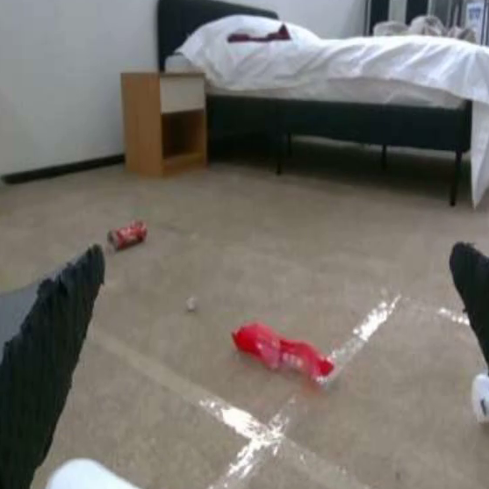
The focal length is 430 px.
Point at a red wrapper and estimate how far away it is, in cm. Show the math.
Position in the image: (281, 352)
Edges: (233, 332), (332, 373)
Apparent span = sqrt((332 - 233)^2 + (373 - 332)^2) = 107 px
Real span ≈ 22.1 cm
Depth = focal length * real span / apparent span = 430 * 22.1 / 107 = 88.8 cm
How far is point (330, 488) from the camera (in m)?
0.630
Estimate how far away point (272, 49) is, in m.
2.465
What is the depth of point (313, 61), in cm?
228.7
